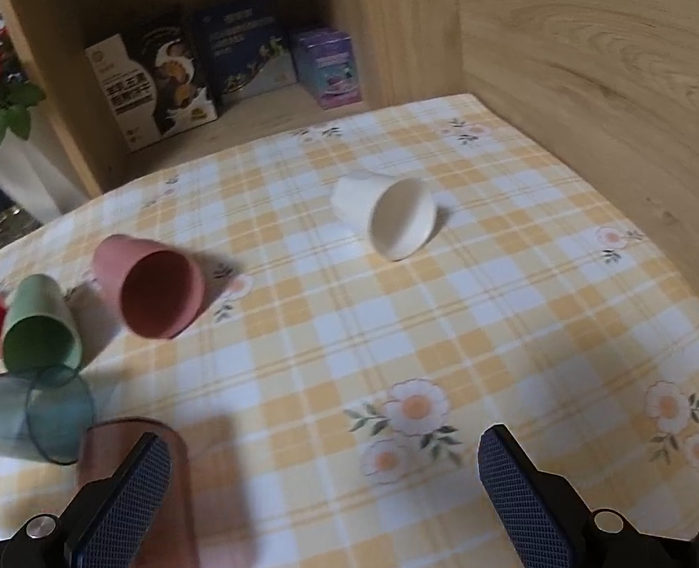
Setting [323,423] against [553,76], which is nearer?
[323,423]

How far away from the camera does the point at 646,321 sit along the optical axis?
26.0 cm

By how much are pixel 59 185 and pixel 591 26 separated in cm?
67.3

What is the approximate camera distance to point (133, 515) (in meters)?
0.078

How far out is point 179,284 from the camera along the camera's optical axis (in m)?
0.324

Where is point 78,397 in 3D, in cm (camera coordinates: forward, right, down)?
(24.6, -18.9, 7.5)

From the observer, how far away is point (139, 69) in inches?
23.13

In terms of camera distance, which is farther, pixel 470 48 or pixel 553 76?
pixel 470 48

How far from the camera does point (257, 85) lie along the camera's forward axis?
2.431 feet

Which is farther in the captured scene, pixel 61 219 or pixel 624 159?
pixel 61 219

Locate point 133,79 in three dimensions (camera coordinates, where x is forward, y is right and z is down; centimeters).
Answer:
(59.4, -35.3, -35.7)

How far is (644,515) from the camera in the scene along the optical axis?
6.67 inches

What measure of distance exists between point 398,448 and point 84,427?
0.212 meters

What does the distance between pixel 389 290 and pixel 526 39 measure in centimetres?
33.5

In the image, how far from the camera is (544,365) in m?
0.250

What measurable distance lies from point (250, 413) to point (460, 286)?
0.172m

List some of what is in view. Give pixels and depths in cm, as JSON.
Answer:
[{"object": "table", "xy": [535, 310], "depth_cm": 28.2}, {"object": "small white cup", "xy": [390, 213], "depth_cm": 32.7}]

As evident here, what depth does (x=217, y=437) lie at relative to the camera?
245mm
